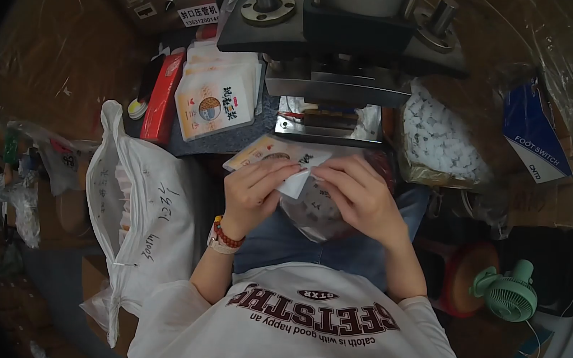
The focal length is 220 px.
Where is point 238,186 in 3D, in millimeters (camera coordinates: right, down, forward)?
(-61, 9, 277)

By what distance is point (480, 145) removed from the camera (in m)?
0.284

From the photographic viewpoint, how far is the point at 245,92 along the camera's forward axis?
425 mm

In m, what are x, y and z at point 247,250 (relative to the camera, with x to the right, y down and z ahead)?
(-0.096, 0.174, 0.513)

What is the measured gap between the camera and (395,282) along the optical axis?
0.297 meters

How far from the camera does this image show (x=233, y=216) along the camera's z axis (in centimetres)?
29.4

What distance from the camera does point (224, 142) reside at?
44.3 centimetres

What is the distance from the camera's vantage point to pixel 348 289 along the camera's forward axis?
30.8 centimetres

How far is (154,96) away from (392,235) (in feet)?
1.768

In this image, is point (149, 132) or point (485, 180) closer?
point (485, 180)

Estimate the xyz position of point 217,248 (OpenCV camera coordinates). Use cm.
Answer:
(-10.5, 10.4, 31.1)

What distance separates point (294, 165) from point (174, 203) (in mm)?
281

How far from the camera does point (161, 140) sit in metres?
0.416

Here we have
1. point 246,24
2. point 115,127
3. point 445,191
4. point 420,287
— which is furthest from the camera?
point 445,191

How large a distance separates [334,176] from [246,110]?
0.892ft

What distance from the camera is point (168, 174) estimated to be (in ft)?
1.346

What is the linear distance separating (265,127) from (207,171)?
11.83 inches

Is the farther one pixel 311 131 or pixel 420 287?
pixel 311 131

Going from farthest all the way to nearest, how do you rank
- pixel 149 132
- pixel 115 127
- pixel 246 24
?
pixel 149 132 → pixel 115 127 → pixel 246 24

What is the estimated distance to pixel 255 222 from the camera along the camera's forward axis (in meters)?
0.299

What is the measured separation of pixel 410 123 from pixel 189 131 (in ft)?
1.508

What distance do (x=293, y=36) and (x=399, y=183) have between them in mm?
566

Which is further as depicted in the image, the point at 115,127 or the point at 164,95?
the point at 164,95
